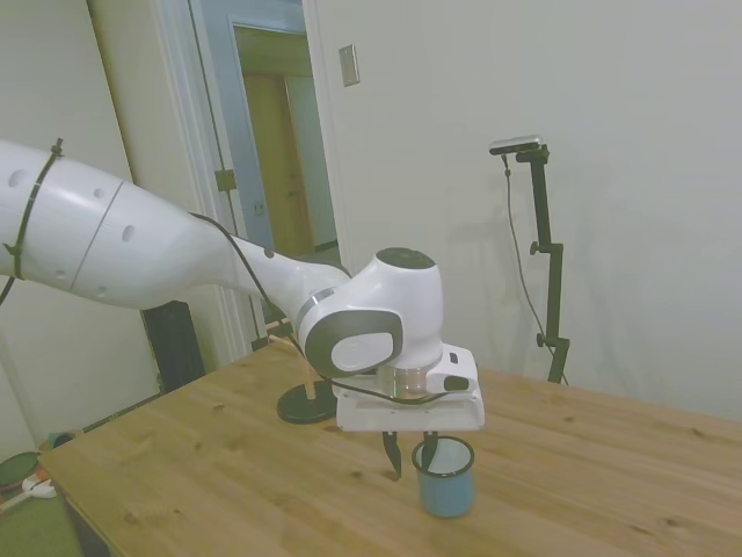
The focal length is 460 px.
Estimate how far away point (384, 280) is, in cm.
50.2
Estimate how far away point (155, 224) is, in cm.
38.8
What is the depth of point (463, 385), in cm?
56.4
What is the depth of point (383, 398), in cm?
59.8
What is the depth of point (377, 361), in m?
0.503
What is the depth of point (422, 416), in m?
0.606
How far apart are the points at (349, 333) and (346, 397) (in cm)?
15.7
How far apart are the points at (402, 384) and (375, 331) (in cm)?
10.6
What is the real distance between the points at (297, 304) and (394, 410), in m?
0.196
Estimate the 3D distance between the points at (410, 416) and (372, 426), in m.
0.055
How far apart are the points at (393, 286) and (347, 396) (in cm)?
18.5
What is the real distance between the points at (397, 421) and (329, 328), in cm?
20.7
